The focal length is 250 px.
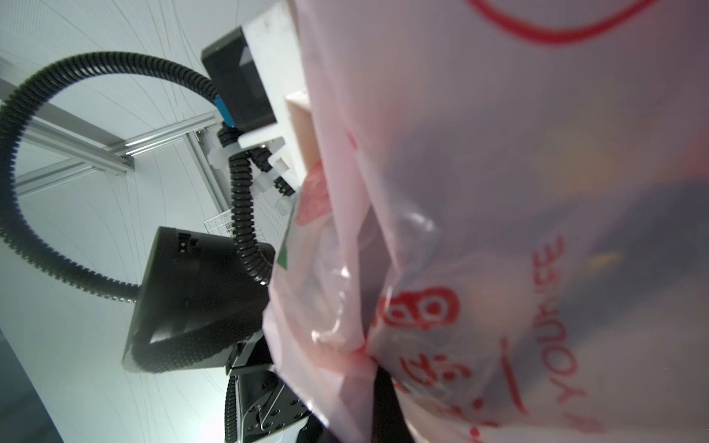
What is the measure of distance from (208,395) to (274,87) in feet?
2.712

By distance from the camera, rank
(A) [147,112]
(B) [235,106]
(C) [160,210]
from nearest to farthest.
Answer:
(B) [235,106], (A) [147,112], (C) [160,210]

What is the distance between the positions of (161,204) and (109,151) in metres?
0.156

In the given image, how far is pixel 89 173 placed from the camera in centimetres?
62.5

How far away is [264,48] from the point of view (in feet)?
0.277

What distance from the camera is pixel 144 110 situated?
549 millimetres

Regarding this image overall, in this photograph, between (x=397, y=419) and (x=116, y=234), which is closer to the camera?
(x=397, y=419)

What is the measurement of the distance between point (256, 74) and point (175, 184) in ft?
2.457

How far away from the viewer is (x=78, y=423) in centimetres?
57.9

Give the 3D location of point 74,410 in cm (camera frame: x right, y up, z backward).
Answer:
(-68.0, -42.6, -57.9)

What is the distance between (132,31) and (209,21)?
0.114 m

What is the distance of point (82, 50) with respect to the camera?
0.384 m

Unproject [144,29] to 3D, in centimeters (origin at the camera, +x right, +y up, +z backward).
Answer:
(-35.7, 28.1, -40.1)

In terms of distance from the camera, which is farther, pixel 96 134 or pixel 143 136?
pixel 143 136

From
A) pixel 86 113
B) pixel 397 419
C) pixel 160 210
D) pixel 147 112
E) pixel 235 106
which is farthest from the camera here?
pixel 160 210

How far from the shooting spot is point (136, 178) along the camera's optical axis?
650 millimetres

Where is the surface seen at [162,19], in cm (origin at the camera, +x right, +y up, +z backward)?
(-32.8, 29.6, -40.0)

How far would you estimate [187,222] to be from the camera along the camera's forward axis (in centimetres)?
66.9

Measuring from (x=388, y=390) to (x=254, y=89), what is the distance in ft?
0.347

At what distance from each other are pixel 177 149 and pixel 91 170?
0.637 feet

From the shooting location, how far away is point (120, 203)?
2.090ft

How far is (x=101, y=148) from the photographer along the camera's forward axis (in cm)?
58.7
